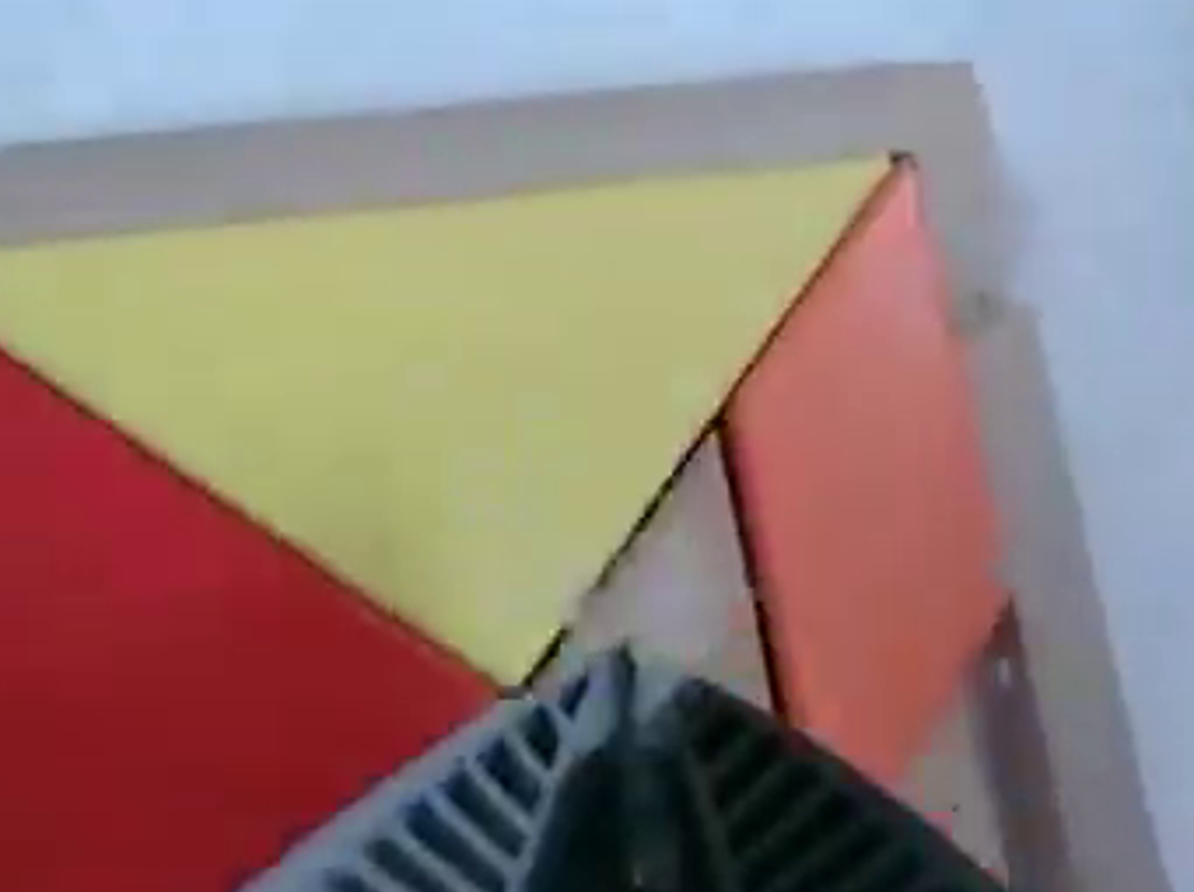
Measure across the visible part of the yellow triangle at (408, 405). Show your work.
True size ≈ 4.0 cm
Opposite edges: (388, 209), (433, 637)
Size in the image = √((433 - 388)² + (637 - 209)²) = 430 px
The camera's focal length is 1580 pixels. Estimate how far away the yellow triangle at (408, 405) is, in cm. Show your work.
Depth = focal length · true size / size in the image = 1580 · 4.0 / 430 = 14.7 cm
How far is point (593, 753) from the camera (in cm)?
11.4
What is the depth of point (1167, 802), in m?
0.166
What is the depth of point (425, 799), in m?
0.105
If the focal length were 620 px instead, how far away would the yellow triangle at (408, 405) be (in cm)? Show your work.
Depth = focal length · true size / size in the image = 620 · 4.0 / 430 = 5.8 cm
